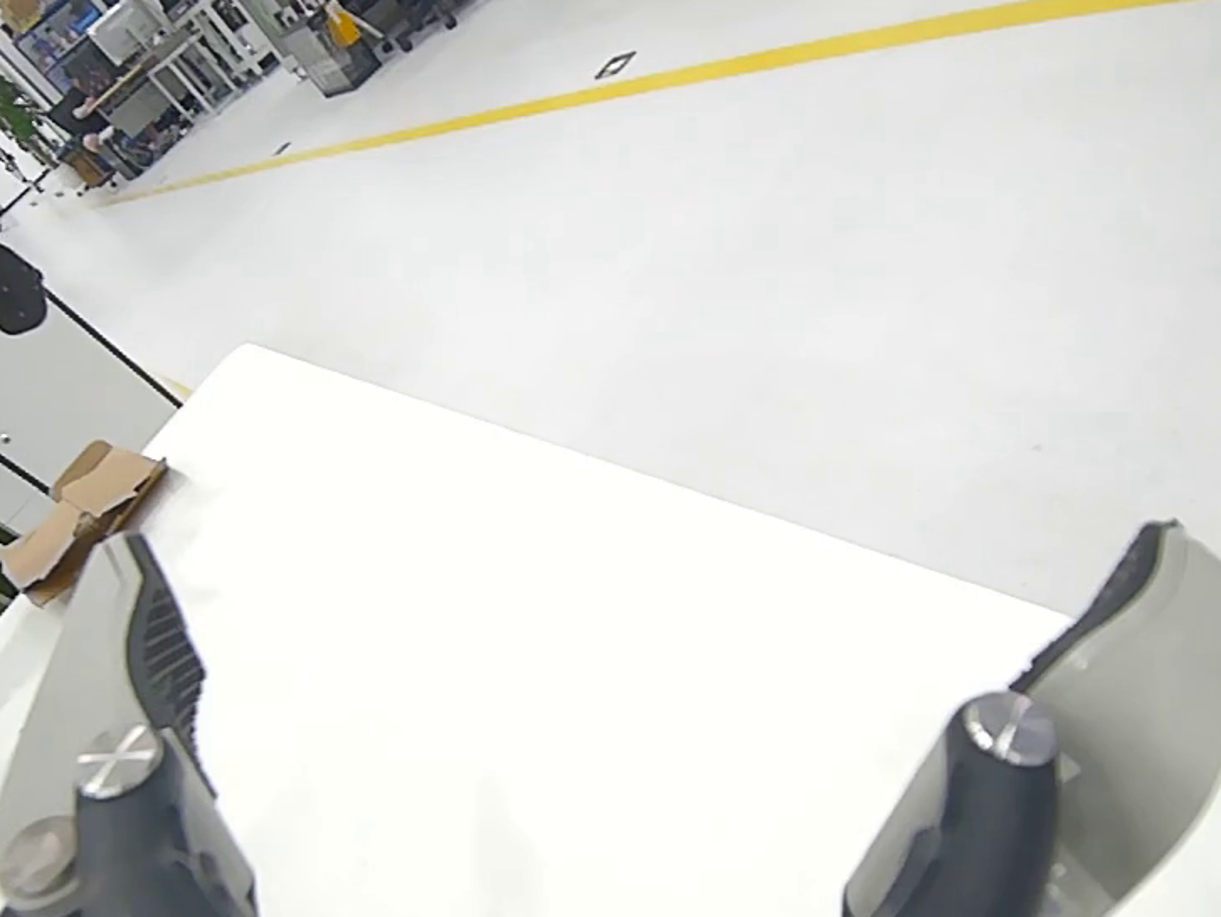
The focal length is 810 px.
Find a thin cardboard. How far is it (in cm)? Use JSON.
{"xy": [105, 485], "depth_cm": 68.8}
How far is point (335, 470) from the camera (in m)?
0.54
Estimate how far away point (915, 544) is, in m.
0.98
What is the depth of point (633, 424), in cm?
138.6
